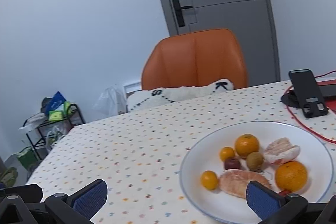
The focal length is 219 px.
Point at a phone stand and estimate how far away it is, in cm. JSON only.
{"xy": [308, 97], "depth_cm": 39.8}
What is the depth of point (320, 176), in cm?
22.3
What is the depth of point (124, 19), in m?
1.58
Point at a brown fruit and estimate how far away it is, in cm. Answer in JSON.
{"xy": [254, 161], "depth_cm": 29.1}
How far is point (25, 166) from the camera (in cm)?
184.3
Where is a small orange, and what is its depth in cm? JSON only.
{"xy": [209, 180], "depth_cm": 28.2}
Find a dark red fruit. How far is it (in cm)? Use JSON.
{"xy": [232, 163], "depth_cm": 29.9}
